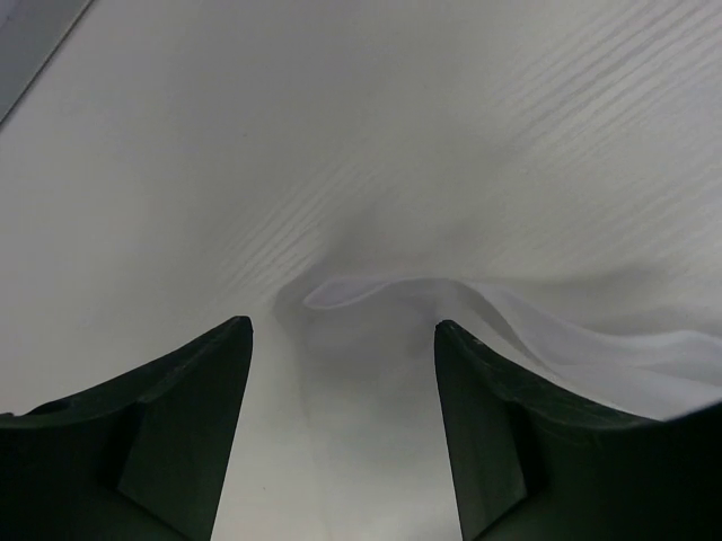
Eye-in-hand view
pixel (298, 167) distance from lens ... 149 mm
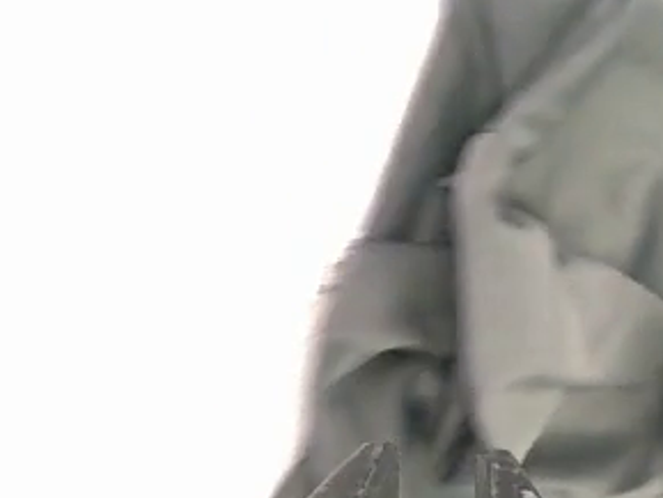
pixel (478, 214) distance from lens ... 243 mm
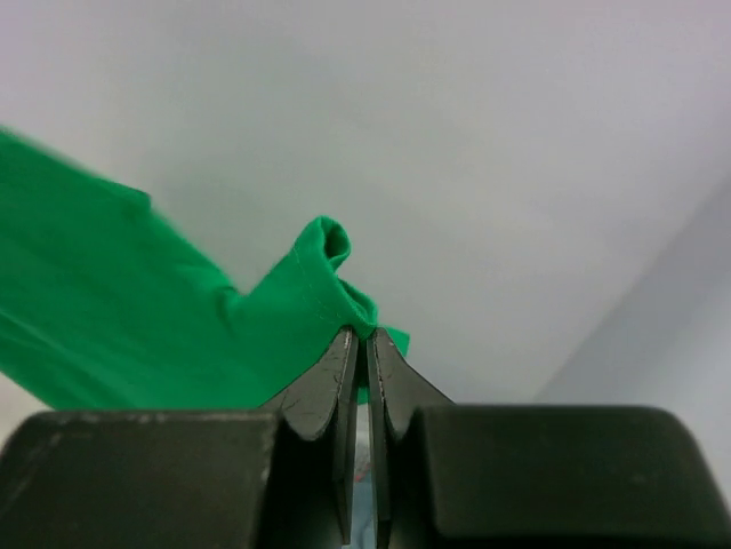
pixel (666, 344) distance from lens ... 495 mm
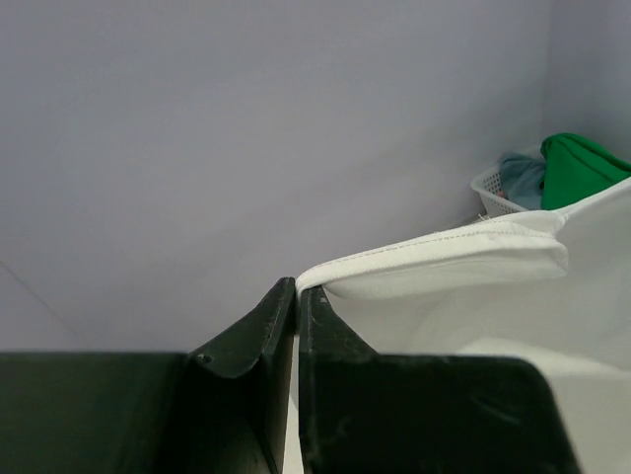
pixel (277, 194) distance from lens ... 780 mm
